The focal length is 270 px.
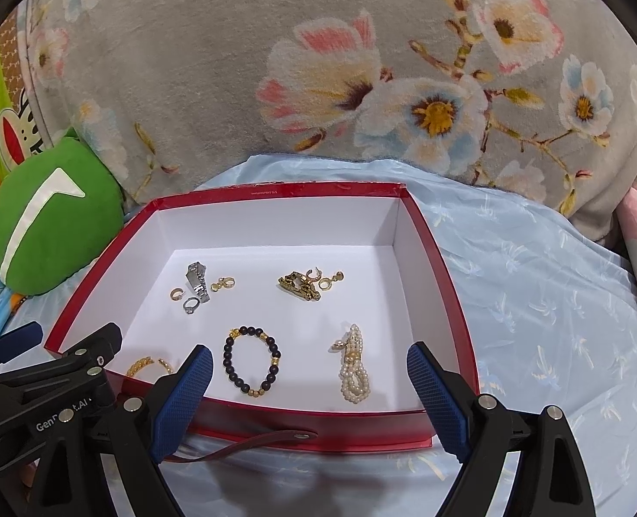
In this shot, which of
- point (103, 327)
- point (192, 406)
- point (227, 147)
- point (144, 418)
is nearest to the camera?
point (144, 418)

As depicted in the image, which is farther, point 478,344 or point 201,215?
point 201,215

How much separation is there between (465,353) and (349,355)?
108 millimetres

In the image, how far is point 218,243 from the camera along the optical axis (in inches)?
14.05

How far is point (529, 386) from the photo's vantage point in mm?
181

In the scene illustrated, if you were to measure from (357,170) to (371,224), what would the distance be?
11.3 centimetres

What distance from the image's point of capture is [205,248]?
0.363 meters

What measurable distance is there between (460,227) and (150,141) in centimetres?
52.1

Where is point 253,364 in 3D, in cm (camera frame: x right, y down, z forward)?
(-5.9, 9.5, 22.4)

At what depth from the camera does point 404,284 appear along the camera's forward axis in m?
0.284

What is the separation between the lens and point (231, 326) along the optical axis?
25.8 centimetres

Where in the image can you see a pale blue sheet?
(548, 315)

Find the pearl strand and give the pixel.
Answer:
[355, 367]

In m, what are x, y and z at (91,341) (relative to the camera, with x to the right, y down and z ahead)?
(-0.120, 0.041, 0.099)

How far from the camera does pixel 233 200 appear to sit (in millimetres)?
313

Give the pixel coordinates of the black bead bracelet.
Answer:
(252, 361)

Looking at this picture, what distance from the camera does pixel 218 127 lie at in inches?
14.72

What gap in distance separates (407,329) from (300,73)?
0.348 meters

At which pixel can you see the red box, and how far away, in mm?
[436, 268], 196 mm

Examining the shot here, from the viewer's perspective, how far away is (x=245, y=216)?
32.8 centimetres

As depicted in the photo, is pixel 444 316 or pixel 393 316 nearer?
pixel 444 316
